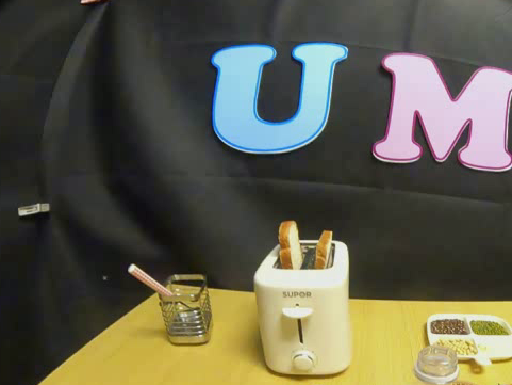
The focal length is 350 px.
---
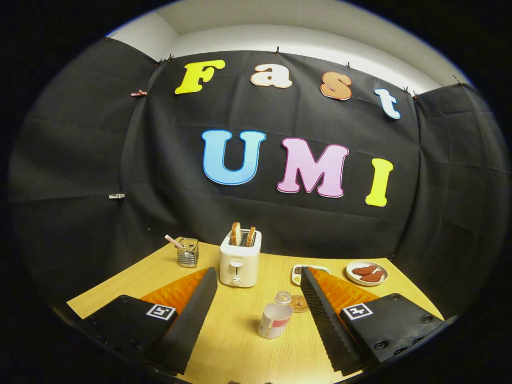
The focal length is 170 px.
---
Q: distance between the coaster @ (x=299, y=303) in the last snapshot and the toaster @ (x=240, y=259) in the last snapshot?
Approximately 24.3 cm.

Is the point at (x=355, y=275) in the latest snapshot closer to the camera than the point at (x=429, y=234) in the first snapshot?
Yes.

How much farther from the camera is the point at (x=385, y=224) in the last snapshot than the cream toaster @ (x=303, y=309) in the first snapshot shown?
44.4 cm.

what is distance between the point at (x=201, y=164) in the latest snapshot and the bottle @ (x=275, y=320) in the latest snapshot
Approximately 79.0 cm.

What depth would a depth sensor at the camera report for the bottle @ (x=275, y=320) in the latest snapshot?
Approximately 23.4 cm.

